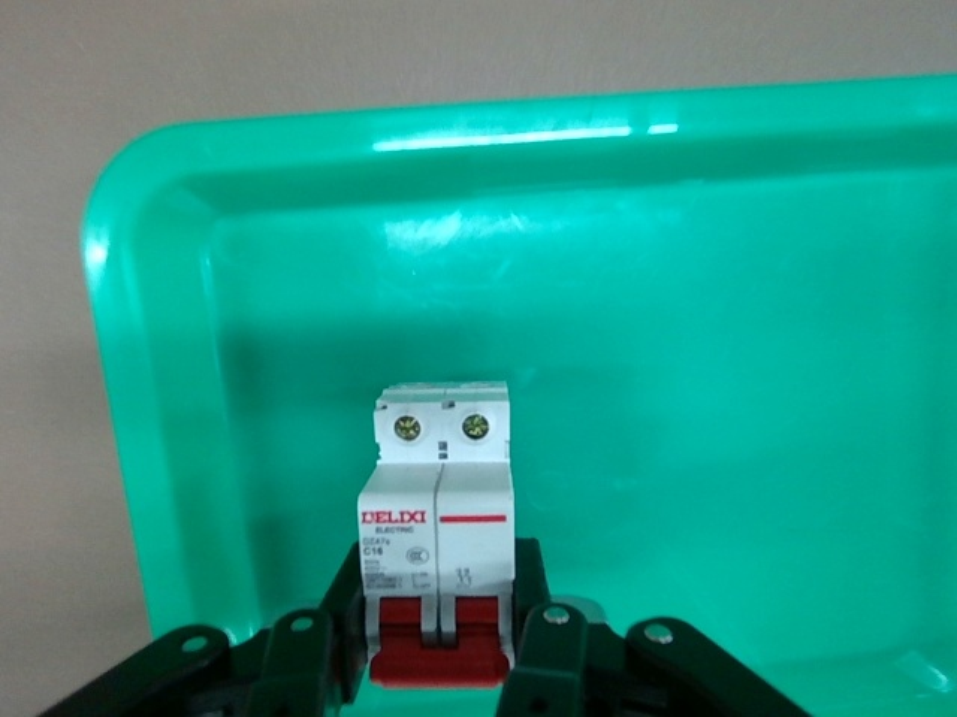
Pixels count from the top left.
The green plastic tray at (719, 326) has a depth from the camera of 21.0 centimetres.
